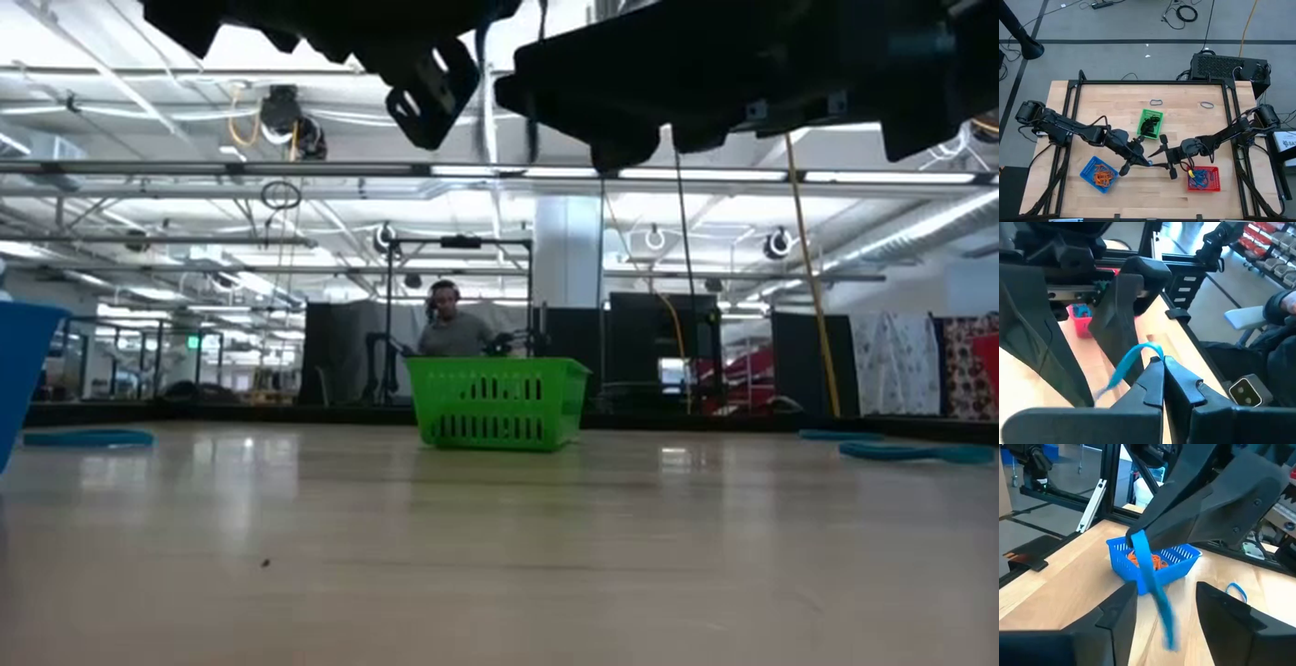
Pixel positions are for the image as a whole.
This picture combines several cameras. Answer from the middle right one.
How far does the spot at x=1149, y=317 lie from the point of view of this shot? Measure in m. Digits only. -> 0.427
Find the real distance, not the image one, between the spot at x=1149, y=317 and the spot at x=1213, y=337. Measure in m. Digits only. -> 1.413
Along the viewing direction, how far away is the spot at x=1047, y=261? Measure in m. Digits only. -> 0.126
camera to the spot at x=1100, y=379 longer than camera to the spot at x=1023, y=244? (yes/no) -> Yes.
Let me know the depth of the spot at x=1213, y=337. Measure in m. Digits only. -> 1.723
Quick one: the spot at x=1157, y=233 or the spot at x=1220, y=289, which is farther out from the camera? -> spot at x=1220, y=289
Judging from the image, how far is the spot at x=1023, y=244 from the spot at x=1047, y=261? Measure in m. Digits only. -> 0.015
